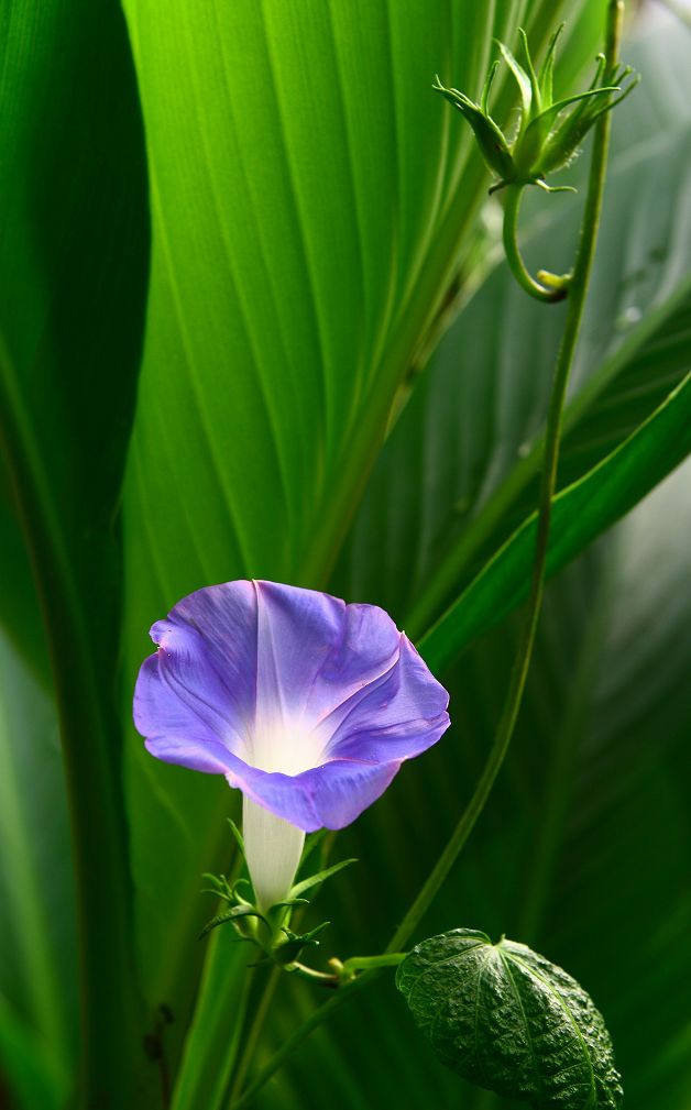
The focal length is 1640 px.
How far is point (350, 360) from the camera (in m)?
0.36
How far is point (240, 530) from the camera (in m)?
0.36
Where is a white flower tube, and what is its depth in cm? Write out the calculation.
Location: (270, 853)
Opposite edges: (245, 793), (277, 900)
Apparent size = sqrt((277 - 245)^2 + (900 - 793)^2) = 112 px
Actual size ≈ 1.7 cm
Depth = focal length * actual size / apparent size = 1640 * 1.7 / 112 = 24.9 cm
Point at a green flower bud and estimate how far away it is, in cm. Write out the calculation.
Location: (538, 117)
Opposite edges: (480, 143), (628, 73)
Apparent size = sqrt((628 - 480)^2 + (143 - 73)^2) = 164 px
Actual size ≈ 2.5 cm
Depth = focal length * actual size / apparent size = 1640 * 2.5 / 164 = 25.0 cm
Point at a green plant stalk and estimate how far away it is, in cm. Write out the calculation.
Location: (517, 256)
Opposite edges: (506, 187), (547, 303)
Apparent size = sqrt((547 - 506)^2 + (303 - 187)^2) = 123 px
Actual size ≈ 1.9 cm
Depth = focal length * actual size / apparent size = 1640 * 1.9 / 123 = 25.3 cm
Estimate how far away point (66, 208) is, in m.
0.32
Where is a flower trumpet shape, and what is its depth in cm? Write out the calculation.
Location: (285, 710)
Opposite edges: (152, 638), (396, 769)
Apparent size = sqrt((396 - 152)^2 + (769 - 638)^2) = 277 px
Actual size ≈ 4.3 cm
Depth = focal length * actual size / apparent size = 1640 * 4.3 / 277 = 25.5 cm
